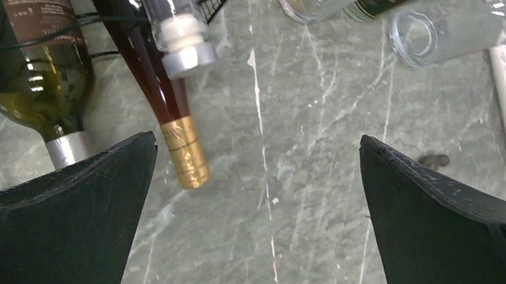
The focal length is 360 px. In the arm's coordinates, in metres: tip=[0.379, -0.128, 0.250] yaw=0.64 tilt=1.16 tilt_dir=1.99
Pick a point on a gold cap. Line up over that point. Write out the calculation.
Gold cap: pixel (178, 130)
Going straight down, the gripper lands at: (168, 161)
Offset right in the image ≈ 0.004 m
Offset up in the image ≈ 0.027 m
Image right, in the arm's axes = (cos(yaw), sin(yaw)) = (cos(0.64), sin(0.64)) = (0.802, 0.597)
Image up, in the arm's axes = (-sin(yaw), cos(yaw)) = (-0.597, 0.802)
Move = offset right × image right + offset up × image up = 0.004 × (0.802, 0.597) + 0.027 × (-0.597, 0.802) = (-0.013, 0.024) m
Target = tip + move = (0.379, -0.128) + (-0.013, 0.024) = (0.366, -0.104) m
Distance to move = √((-0.013)² + 0.024²) = 0.027 m
Already lined up (within 0.02 m)? 0.027 ≥ 0.02, so no
